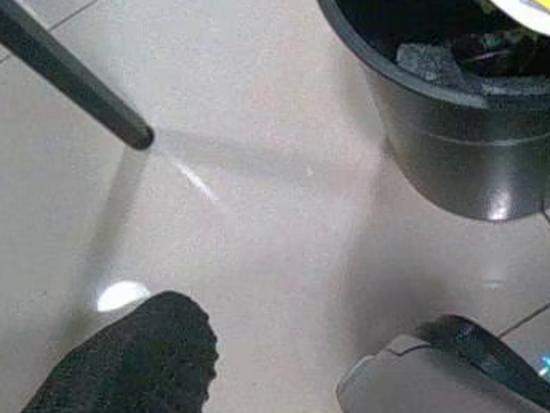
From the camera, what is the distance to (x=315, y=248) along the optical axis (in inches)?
24.24

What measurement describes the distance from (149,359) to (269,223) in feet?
1.825

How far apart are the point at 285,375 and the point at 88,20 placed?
17.98 inches

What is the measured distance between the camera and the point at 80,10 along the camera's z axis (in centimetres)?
78.0

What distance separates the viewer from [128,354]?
77 mm

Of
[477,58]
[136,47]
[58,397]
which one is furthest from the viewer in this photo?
[136,47]

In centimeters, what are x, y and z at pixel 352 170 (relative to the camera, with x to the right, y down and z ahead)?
(7.6, -3.4, 62.9)

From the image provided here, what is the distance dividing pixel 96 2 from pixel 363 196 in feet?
1.271

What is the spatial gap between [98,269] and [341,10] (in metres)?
0.392

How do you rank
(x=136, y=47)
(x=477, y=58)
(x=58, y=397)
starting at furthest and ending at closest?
(x=136, y=47), (x=477, y=58), (x=58, y=397)

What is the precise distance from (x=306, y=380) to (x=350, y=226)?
148 millimetres

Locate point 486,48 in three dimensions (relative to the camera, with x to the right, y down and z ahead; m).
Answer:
(0.189, -0.141, 0.574)

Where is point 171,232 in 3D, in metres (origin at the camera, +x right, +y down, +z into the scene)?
(-0.100, 0.027, 0.663)

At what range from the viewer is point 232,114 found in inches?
26.90

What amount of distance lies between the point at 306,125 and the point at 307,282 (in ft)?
0.520

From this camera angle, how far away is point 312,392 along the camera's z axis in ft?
1.873

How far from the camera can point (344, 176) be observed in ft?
2.063

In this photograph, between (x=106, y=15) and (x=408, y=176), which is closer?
(x=408, y=176)

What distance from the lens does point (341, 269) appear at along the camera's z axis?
0.602 meters

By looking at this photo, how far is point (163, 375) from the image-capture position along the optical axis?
0.276 feet

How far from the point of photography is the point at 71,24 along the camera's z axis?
0.777 metres

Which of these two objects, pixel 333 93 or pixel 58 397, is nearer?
pixel 58 397
